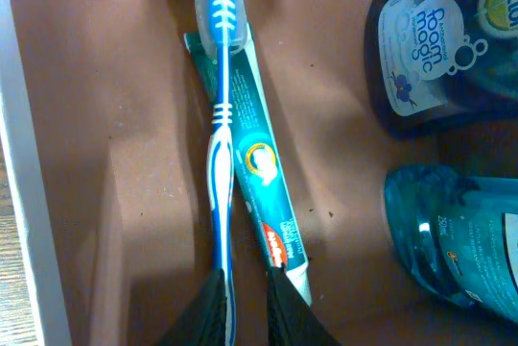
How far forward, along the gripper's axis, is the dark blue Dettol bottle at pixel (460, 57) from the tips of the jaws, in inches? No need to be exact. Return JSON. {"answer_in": 2}
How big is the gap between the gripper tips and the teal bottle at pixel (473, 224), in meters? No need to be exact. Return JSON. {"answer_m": 0.10}
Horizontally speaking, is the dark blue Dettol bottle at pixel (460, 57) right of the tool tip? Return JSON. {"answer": true}
